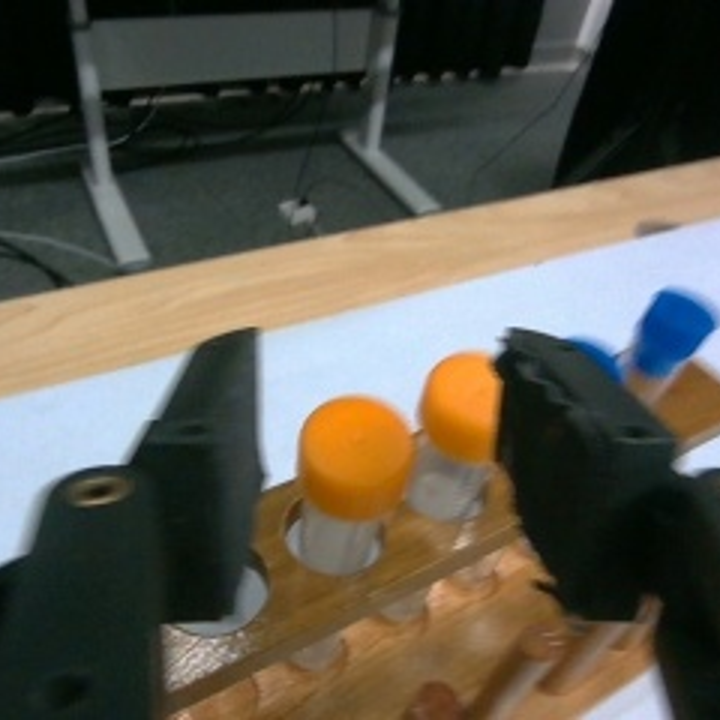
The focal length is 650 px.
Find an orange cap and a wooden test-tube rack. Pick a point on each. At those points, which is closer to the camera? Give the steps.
Orange cap: at (355, 436), depth ~ 11.8 cm
Wooden test-tube rack: at (445, 646), depth ~ 20.3 cm
Comparison: 11.8 < 20.3
Closer: orange cap
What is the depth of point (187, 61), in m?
1.549
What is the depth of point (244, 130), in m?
1.956
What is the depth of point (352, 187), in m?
1.751
